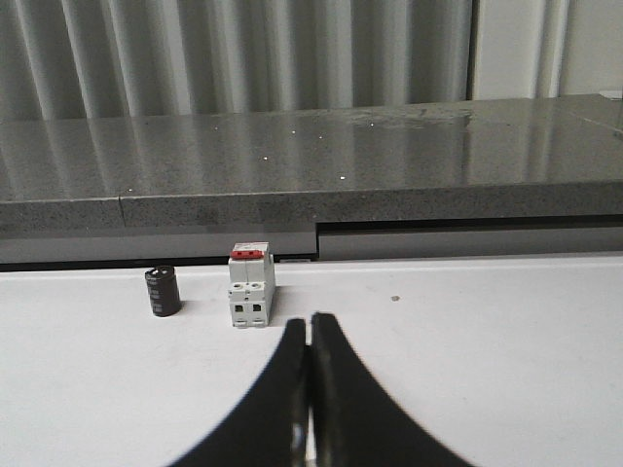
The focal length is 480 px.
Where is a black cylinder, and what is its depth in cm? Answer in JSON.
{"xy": [161, 279], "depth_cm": 48.3}
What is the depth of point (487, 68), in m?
1.056
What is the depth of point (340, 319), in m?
0.474
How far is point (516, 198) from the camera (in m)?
0.533
